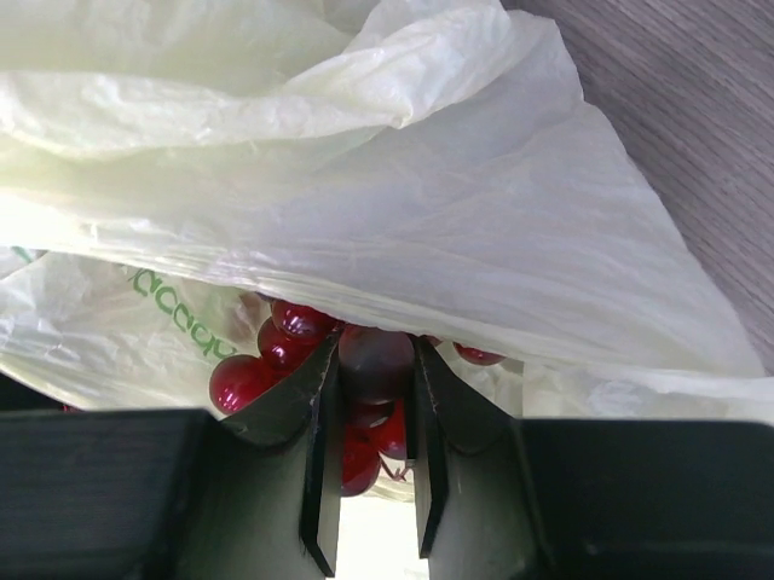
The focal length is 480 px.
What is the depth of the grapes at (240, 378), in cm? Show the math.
Real span ~ 2.1 cm
Edge pixels: (212, 400), (263, 361)
Apparent span = sqrt((263 - 212)**2 + (400 - 361)**2) = 64 px
Depth = focal length * real span / apparent span = 480 * 2.1 / 64 = 15.8 cm
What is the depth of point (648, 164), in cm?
19.0
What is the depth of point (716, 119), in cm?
17.8
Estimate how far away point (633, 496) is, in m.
0.035
